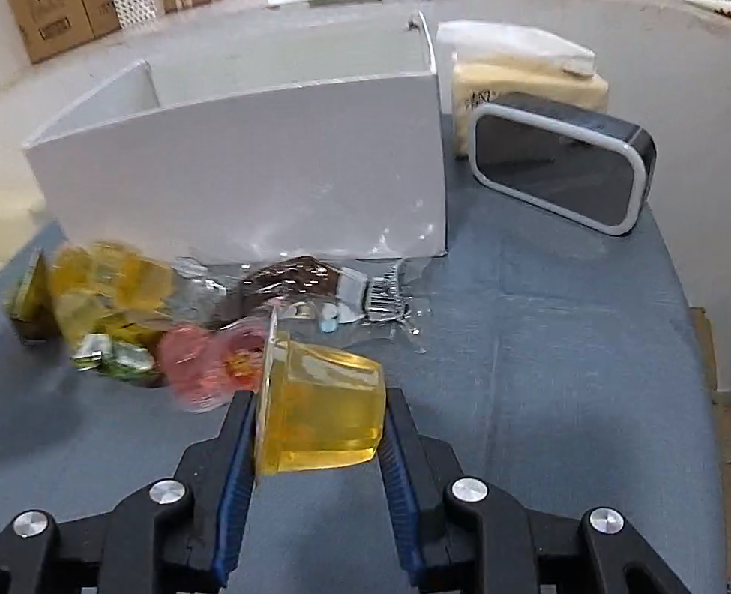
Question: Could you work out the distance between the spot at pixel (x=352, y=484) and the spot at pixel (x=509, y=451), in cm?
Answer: 7cm

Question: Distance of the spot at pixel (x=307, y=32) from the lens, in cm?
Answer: 37cm

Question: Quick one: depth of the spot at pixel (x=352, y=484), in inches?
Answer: 7in

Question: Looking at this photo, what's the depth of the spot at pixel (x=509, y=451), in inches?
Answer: 8in

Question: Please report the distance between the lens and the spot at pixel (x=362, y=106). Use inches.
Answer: 9in

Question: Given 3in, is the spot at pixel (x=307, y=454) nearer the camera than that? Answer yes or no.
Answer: no

